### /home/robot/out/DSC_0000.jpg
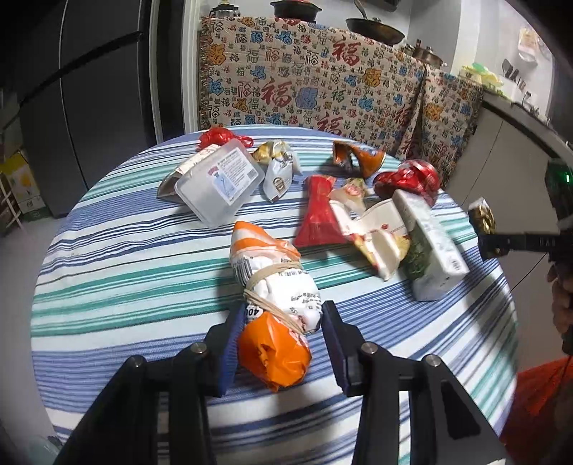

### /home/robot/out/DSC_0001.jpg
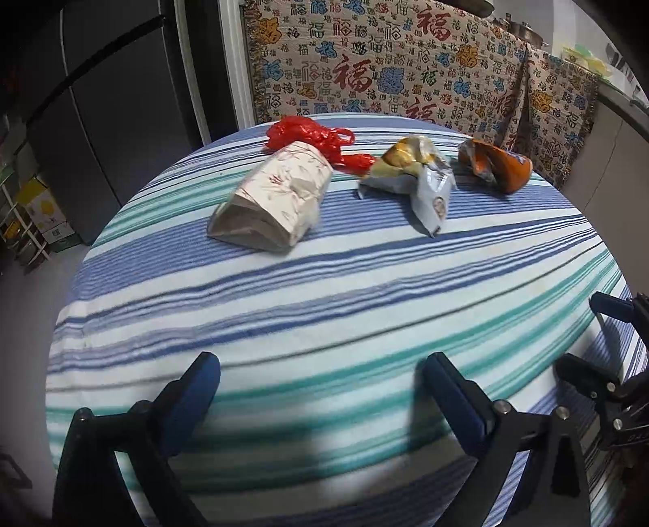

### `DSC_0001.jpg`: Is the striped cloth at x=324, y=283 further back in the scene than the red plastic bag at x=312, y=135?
No.

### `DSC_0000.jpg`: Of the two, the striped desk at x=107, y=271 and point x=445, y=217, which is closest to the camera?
striped desk at x=107, y=271

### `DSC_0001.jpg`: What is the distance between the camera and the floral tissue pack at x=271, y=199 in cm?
13.2

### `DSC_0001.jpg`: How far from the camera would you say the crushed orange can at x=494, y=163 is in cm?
17.3

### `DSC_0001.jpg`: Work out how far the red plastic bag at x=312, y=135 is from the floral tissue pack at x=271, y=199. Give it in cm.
11.6

